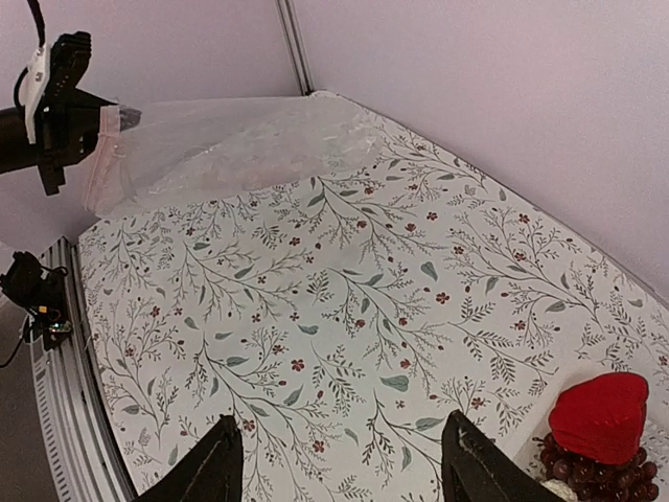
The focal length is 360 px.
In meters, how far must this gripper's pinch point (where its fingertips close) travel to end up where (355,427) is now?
0.305

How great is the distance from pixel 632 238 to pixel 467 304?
0.899ft

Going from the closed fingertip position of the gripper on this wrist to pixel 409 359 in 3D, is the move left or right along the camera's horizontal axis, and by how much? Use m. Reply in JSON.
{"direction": "right", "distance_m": 0.085}

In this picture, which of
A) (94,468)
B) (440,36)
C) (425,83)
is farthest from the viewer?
(425,83)

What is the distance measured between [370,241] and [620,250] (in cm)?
38.9

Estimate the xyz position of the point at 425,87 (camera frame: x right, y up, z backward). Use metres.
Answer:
(0.160, 0.287, -0.577)

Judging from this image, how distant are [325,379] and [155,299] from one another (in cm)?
31.1

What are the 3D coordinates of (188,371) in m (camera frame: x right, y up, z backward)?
(-0.199, -0.166, -0.435)

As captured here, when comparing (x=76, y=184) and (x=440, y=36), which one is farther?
(x=76, y=184)

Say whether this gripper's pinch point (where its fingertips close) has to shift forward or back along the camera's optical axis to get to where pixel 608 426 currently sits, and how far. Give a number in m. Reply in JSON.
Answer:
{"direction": "forward", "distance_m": 0.096}

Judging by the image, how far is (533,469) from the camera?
286 mm

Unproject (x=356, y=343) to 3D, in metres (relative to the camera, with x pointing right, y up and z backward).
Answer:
(0.026, -0.116, -0.425)

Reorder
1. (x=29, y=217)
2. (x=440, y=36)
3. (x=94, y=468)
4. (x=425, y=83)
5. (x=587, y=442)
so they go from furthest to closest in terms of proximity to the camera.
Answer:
1. (x=29, y=217)
2. (x=425, y=83)
3. (x=440, y=36)
4. (x=94, y=468)
5. (x=587, y=442)

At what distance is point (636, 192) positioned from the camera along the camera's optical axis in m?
0.349

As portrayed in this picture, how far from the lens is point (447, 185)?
563mm

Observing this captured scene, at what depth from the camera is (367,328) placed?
1.427ft

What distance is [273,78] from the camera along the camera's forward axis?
2.729 feet

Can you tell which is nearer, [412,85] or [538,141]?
[538,141]

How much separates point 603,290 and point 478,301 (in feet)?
0.628

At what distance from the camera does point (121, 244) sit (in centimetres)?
62.4

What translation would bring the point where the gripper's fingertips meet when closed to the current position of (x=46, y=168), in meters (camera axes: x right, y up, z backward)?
(-0.240, 0.118, -0.128)

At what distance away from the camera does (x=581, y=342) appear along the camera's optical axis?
1.185 feet

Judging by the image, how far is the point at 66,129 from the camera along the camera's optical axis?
0.221 m

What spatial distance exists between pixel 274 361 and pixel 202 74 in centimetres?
65.1

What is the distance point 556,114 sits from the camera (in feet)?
1.303

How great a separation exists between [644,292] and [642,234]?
0.083 metres

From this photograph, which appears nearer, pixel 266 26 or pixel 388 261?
pixel 388 261
